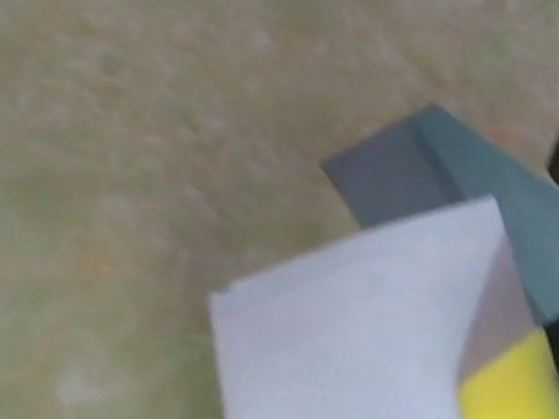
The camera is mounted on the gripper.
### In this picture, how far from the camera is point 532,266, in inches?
19.9 in

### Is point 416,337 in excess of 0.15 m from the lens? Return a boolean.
true

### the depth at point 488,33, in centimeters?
63.8 cm

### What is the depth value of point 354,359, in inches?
10.0 in

